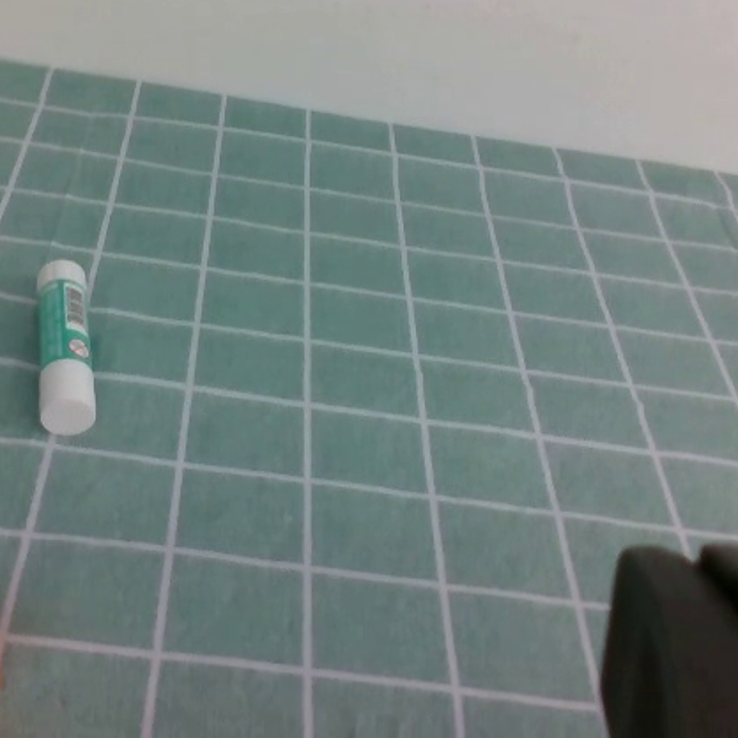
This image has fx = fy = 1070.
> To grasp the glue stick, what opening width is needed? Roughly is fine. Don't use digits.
eighteen millimetres
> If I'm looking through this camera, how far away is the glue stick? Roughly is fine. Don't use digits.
four hundred twenty-three millimetres
